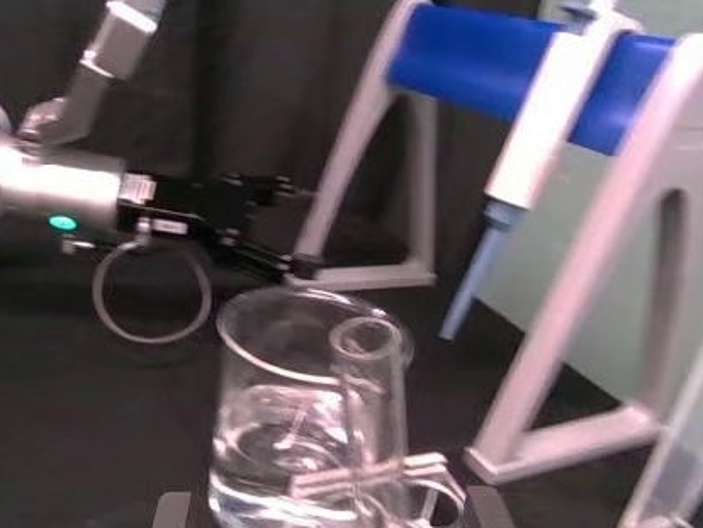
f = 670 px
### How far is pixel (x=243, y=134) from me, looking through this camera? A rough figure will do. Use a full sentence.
From the viewpoint of this photo, pixel (x=243, y=134) is 95 centimetres away.

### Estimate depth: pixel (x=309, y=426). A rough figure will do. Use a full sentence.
Measured from the camera, pixel (x=309, y=426) is 30 centimetres away.

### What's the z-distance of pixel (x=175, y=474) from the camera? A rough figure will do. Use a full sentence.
From where the picture was taken, pixel (x=175, y=474) is about 39 centimetres away.

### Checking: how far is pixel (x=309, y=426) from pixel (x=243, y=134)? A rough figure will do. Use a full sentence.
The estimated distance from pixel (x=243, y=134) to pixel (x=309, y=426) is 71 centimetres.

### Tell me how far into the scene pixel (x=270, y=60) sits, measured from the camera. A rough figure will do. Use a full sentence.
From the lens, pixel (x=270, y=60) is about 91 centimetres away.

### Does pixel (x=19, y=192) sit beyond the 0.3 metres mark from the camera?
Yes

